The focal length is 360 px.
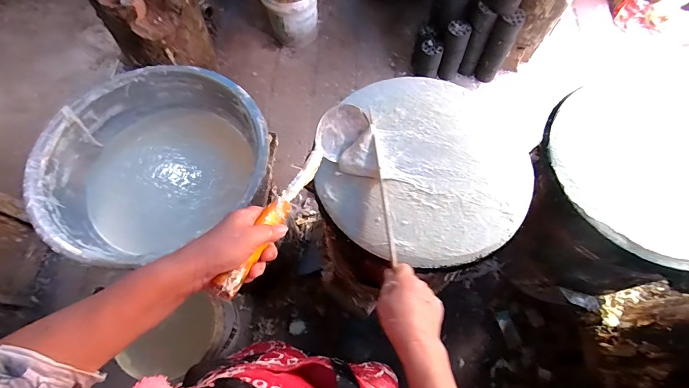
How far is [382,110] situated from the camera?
66.9cm

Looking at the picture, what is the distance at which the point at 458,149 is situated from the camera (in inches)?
24.73

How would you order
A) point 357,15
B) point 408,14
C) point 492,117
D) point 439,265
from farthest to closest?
point 357,15 → point 408,14 → point 492,117 → point 439,265

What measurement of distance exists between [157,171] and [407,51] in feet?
4.654

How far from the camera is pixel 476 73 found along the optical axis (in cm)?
176.0

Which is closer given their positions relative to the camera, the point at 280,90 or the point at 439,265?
the point at 439,265

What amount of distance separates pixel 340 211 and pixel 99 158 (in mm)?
718

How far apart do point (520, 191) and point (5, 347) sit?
25.93 inches

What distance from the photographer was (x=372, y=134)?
610 mm

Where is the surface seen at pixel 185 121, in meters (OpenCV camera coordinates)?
(-0.416, -0.190, 0.973)

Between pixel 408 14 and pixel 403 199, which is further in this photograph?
pixel 408 14

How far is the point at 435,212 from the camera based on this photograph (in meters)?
0.575

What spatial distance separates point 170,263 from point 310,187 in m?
0.303

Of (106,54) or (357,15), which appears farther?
(357,15)

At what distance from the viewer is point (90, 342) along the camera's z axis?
1.018ft

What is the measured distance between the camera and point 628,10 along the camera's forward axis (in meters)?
2.083

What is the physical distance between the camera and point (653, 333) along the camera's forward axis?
2.333 ft

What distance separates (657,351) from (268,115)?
61.53 inches

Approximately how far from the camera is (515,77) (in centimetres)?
179.6

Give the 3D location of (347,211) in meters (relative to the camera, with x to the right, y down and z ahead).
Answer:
(0.005, 0.029, 0.578)

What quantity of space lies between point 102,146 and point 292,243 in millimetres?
610

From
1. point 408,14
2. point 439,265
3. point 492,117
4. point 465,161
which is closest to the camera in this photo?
point 439,265

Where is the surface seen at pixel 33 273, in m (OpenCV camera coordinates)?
(-1.141, 0.293, 1.360)
